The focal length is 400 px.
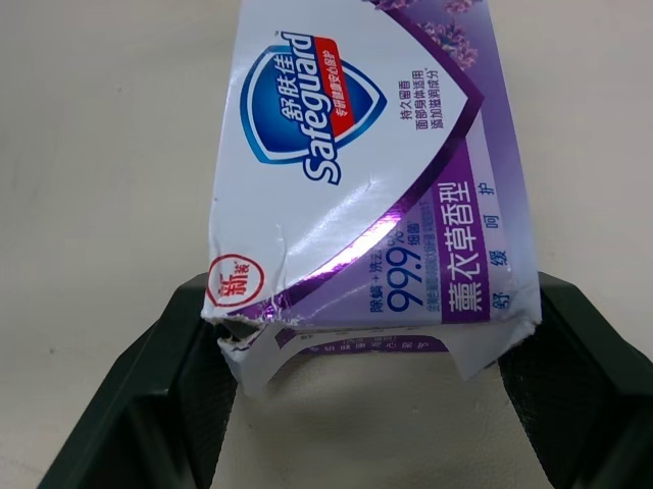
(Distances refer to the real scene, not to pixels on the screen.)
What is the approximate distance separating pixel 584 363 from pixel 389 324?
0.031 metres

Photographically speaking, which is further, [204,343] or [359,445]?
[359,445]

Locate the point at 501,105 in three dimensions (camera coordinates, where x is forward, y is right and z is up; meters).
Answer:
(0.081, 0.035, 0.029)

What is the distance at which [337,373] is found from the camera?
0.316 feet

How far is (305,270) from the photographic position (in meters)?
0.065

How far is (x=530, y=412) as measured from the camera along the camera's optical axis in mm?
76

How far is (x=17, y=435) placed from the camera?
9.6cm

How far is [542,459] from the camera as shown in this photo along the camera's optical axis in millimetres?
73

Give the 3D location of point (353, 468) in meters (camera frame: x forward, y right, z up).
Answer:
(0.089, 0.006, -0.050)

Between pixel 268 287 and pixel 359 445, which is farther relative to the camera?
pixel 359 445

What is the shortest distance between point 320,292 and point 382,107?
0.139 ft

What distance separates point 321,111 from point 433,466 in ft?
0.262

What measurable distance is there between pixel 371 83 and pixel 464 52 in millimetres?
22

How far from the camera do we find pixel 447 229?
0.067m

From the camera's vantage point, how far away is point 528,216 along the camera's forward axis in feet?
0.226

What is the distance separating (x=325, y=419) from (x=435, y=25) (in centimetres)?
9.4

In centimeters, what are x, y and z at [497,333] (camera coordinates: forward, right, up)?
(6.7, 2.8, -1.5)

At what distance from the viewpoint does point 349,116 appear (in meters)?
0.081

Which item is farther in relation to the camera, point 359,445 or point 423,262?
point 359,445

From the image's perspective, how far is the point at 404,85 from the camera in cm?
8.4

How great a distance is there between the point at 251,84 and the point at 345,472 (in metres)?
0.087
